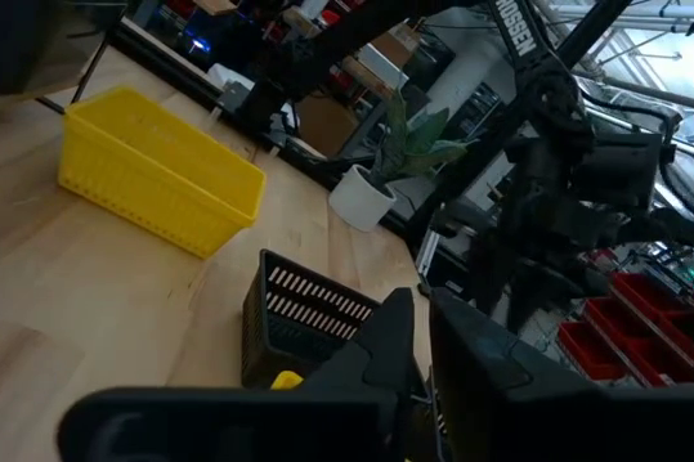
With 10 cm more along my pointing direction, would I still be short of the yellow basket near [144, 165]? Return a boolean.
true

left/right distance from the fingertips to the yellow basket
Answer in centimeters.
left by 20.4

